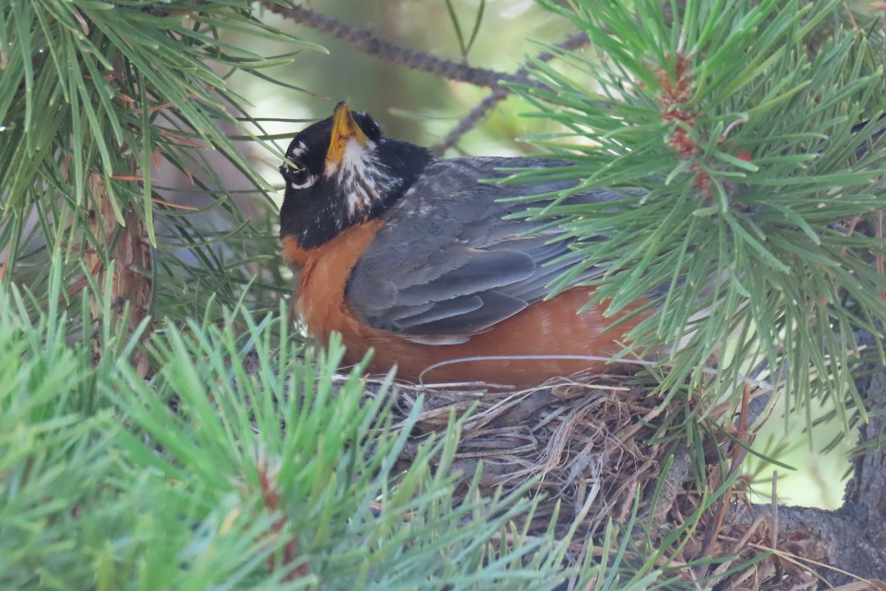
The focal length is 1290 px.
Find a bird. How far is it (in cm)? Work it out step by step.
Position in the image: (437, 261)
Edges: (280, 171), (617, 354)
Apparent size = √((617 - 280)² + (354 - 171)²) = 383 px
True size ≈ 13.5 cm
Depth = focal length × true size / apparent size = 1290 × 13.5 / 383 = 45.5 cm
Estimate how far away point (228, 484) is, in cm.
26.0
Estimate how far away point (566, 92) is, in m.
0.308
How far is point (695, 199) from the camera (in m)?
0.315
